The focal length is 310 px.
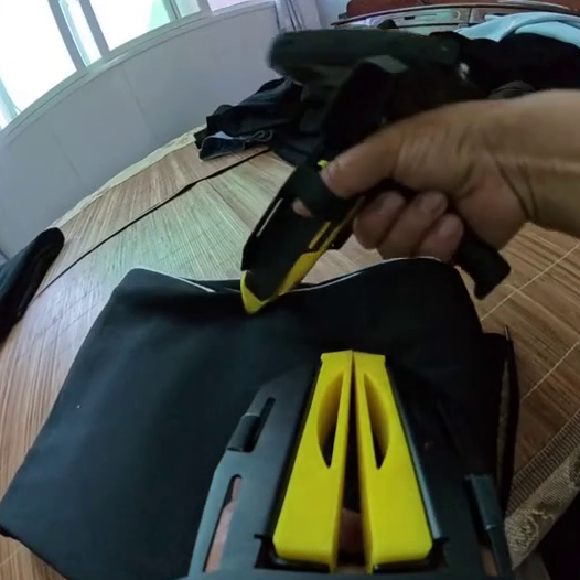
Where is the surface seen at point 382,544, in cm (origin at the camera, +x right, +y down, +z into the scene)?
(1.8, 5.3, 4.9)

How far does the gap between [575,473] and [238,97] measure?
2.749 metres

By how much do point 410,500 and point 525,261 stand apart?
298 mm

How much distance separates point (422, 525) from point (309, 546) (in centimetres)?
2.6

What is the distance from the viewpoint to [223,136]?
2.778 ft

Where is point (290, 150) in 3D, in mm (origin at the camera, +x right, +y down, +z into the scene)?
(-8, -312, 679)

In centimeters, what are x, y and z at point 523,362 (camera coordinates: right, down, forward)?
(17.3, 4.6, 18.4)

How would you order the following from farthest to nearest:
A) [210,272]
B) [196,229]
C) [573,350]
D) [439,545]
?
[196,229] > [210,272] > [573,350] > [439,545]

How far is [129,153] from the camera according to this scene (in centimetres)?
212.2

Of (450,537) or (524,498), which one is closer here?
(450,537)

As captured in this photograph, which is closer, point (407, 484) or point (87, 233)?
point (407, 484)

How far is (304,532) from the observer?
0.054m

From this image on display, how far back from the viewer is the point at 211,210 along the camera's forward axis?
59.3 centimetres

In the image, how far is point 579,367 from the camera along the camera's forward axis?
0.161 metres

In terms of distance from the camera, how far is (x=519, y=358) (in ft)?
0.613

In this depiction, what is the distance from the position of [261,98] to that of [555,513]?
0.962 meters

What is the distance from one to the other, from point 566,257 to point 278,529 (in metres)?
0.358

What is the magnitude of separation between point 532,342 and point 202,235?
0.488 meters

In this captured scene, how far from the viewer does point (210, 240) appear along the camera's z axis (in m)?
0.497

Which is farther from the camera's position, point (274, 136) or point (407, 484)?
point (274, 136)

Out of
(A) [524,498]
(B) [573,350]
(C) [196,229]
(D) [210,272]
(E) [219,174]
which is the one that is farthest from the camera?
(E) [219,174]

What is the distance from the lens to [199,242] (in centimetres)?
50.9

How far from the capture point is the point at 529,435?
146 mm
